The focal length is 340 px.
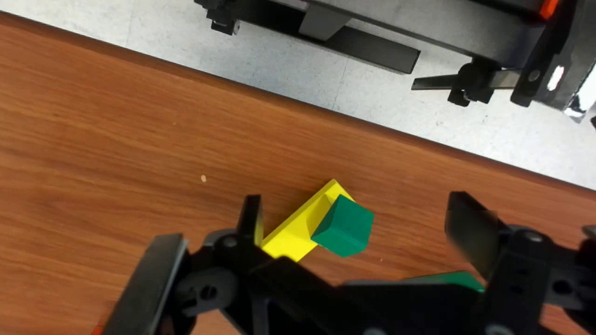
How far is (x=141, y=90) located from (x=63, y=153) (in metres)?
0.08

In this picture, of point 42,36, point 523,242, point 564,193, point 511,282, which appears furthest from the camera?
point 564,193

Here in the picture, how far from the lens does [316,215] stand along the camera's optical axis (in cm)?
27.5

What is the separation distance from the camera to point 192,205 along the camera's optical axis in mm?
293

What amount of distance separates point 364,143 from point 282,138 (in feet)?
0.23

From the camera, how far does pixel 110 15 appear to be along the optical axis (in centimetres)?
100.9

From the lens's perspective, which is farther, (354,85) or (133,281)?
(354,85)

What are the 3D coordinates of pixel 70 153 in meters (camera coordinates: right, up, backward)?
(-0.185, 0.013, -0.277)

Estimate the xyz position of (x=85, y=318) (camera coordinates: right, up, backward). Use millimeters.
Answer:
(-194, -137, -312)

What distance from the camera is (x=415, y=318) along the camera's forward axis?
0.08 metres

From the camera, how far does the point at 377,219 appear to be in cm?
30.6

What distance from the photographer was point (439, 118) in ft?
3.80

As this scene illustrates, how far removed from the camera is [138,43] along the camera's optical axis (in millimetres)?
1035

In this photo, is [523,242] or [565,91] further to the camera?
[565,91]

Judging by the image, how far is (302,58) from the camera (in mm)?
1074

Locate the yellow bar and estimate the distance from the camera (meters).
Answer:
(291,237), 0.283 meters

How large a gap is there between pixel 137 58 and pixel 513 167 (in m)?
0.33

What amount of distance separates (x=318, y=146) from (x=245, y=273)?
20.1 cm
